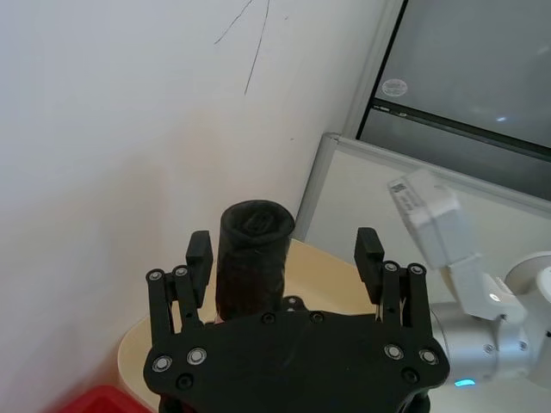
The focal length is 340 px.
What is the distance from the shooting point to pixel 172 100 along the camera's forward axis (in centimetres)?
26.1

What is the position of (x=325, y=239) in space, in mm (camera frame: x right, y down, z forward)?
(134, 85, 906)

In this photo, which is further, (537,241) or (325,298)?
(537,241)

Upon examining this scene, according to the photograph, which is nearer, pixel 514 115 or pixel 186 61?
pixel 186 61

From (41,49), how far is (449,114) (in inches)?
48.25

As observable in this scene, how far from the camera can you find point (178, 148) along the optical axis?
29.3 cm

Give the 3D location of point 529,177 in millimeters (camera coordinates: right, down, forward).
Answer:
(844, -100, 1109)

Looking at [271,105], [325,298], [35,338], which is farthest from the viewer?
[325,298]

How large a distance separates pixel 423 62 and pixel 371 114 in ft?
0.76

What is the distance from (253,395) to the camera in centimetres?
10.4

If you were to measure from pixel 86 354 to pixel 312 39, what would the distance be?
0.48 metres

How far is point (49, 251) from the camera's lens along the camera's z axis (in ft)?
0.66

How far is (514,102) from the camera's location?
106.7cm

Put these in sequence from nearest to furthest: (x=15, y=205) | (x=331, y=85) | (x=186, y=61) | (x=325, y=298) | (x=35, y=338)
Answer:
(x=15, y=205), (x=35, y=338), (x=186, y=61), (x=325, y=298), (x=331, y=85)

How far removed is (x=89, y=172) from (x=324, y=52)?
48.7 cm

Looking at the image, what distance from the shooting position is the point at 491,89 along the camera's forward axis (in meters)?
1.08

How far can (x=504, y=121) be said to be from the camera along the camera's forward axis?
42.92 inches

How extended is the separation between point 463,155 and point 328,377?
1.25 m

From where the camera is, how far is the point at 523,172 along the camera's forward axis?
3.647ft

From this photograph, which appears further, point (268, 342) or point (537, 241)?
point (537, 241)

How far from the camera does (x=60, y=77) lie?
170 mm

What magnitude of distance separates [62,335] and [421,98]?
1.21 m

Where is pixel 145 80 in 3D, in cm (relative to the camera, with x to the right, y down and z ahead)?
(-8.6, -8.6, 22.6)
